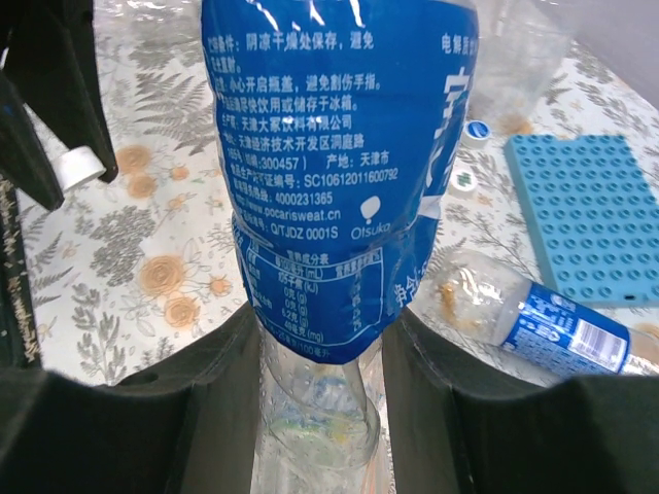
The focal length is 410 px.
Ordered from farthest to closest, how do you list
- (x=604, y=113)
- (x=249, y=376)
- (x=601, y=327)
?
(x=604, y=113)
(x=601, y=327)
(x=249, y=376)

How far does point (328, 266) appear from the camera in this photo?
7.1 cm

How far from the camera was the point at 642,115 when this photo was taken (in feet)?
1.568

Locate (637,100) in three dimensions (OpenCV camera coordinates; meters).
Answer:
(0.378, -0.186, 0.491)

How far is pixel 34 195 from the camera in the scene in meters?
0.196

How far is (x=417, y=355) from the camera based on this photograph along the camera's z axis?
0.090 m

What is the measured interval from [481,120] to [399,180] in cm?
43.9

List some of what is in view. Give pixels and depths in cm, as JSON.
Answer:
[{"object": "blue-labelled bottle", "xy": [340, 153], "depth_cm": 6.4}]

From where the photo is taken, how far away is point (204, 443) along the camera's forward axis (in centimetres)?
6.8

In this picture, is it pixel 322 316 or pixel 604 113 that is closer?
pixel 322 316

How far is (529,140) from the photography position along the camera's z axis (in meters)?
0.426

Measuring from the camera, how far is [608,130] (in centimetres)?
46.5

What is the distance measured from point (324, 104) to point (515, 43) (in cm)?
55.5

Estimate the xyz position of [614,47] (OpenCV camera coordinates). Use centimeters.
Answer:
(36.8, -26.4, 51.7)

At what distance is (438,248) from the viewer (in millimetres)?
383

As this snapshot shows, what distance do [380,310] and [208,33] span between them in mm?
58

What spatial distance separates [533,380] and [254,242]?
32.6cm

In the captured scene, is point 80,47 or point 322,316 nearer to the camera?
point 322,316
